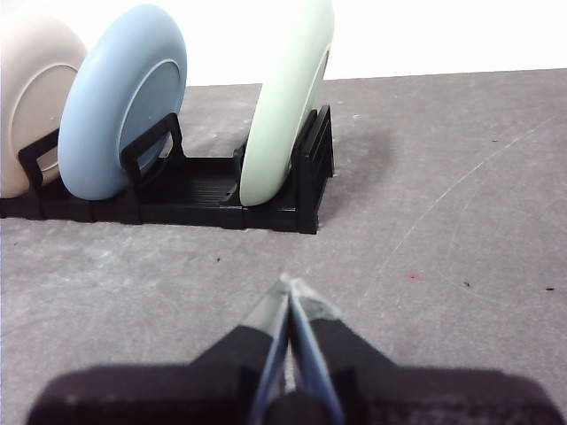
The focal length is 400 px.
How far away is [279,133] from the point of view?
0.281 meters

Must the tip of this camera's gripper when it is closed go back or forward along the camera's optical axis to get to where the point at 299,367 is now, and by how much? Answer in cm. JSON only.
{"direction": "back", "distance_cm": 2.8}

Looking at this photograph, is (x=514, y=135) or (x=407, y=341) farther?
(x=514, y=135)

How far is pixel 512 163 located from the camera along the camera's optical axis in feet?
1.381

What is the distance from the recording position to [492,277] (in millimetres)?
291

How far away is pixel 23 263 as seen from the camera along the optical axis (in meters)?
0.367

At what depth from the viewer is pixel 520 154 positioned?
433 mm

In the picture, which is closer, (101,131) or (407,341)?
(407,341)

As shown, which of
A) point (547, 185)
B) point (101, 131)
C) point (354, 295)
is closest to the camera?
point (354, 295)

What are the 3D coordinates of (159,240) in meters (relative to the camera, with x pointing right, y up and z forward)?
(-0.123, -0.027, 0.376)

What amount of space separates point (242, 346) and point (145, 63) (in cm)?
31.4

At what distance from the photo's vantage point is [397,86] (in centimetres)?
67.2

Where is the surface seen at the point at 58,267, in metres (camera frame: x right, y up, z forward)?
(-0.206, -0.050, 0.356)

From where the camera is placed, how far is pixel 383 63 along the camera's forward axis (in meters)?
0.725

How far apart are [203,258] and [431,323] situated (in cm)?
19.0

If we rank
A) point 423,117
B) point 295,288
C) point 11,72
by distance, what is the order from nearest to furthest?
1. point 295,288
2. point 11,72
3. point 423,117

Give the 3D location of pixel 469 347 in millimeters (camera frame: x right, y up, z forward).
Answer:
(109, -83, 245)

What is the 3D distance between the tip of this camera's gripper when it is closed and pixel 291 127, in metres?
0.176

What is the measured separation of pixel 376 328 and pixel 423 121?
36.0 cm

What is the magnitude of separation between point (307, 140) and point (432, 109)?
0.316 m

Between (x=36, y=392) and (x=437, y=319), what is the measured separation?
0.261 metres

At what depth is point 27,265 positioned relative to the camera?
1.193 ft

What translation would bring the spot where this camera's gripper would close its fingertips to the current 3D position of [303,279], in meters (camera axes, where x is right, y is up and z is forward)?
(0.010, -0.027, 0.177)

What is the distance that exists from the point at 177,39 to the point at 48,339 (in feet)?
0.930

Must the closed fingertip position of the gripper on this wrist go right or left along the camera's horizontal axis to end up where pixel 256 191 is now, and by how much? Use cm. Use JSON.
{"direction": "left", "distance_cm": 2.7}

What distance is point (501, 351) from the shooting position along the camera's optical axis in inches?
9.48

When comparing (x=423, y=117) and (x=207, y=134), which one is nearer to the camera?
(x=423, y=117)
